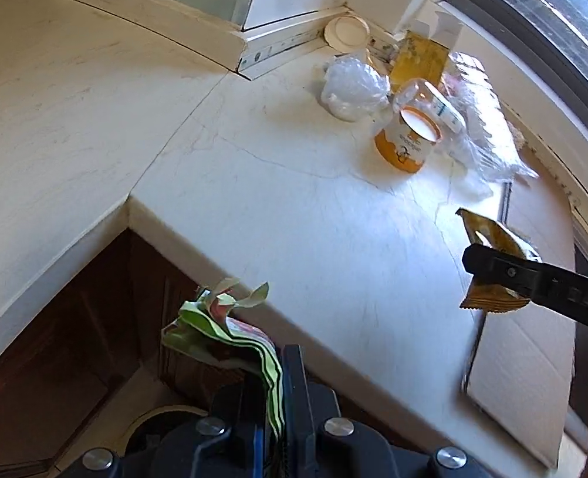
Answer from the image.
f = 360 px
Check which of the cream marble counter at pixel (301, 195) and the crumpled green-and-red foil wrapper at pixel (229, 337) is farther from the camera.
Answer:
I think the cream marble counter.
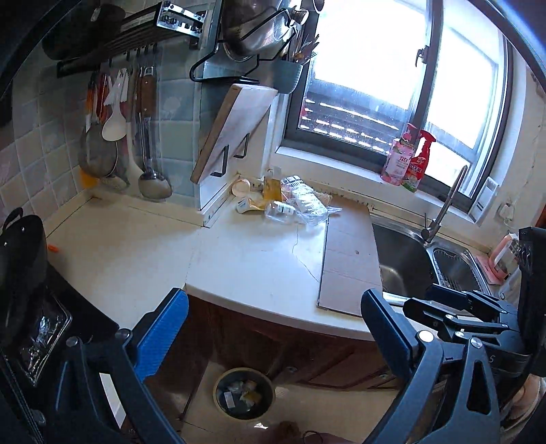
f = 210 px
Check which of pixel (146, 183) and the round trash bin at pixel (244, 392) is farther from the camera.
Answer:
I think the round trash bin at pixel (244, 392).
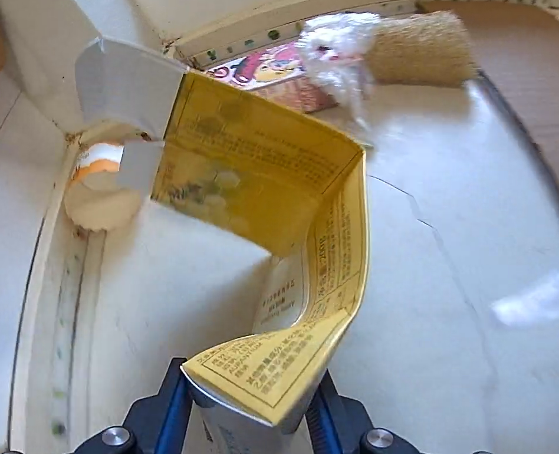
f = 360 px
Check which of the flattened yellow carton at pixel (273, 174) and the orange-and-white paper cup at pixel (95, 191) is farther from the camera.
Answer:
I think the orange-and-white paper cup.
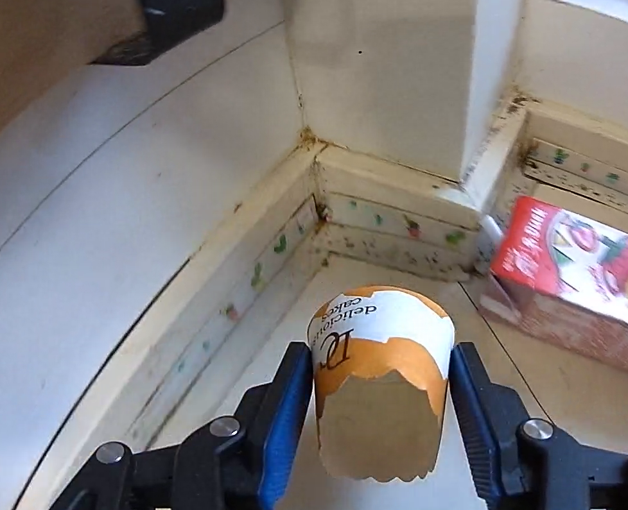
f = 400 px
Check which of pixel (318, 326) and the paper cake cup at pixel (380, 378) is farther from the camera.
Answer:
I think pixel (318, 326).
